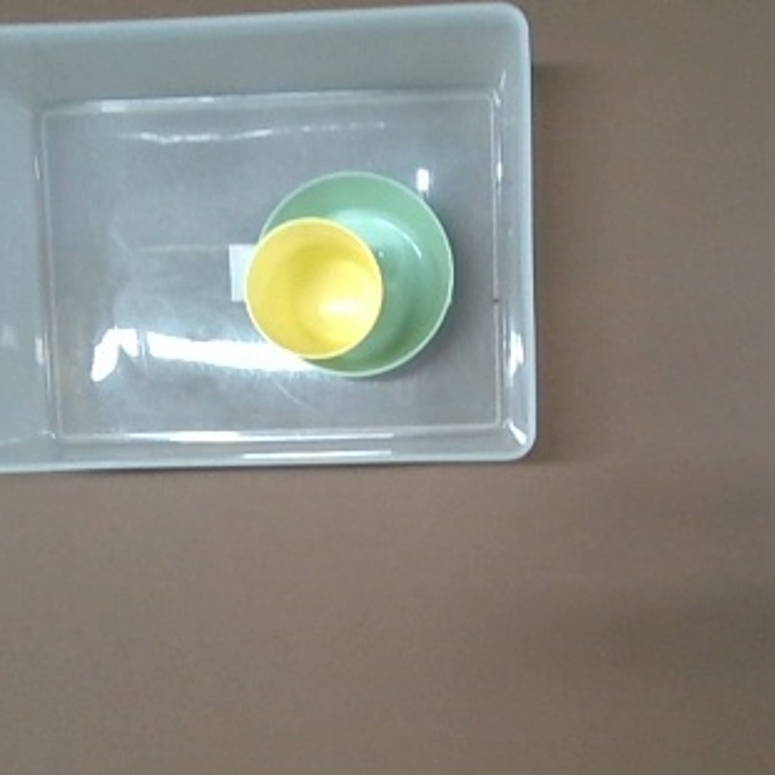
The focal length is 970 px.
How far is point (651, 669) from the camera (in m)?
0.632
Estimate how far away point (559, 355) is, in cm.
61.7
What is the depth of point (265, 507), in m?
0.631
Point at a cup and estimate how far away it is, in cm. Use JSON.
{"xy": [312, 292], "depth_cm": 55.1}
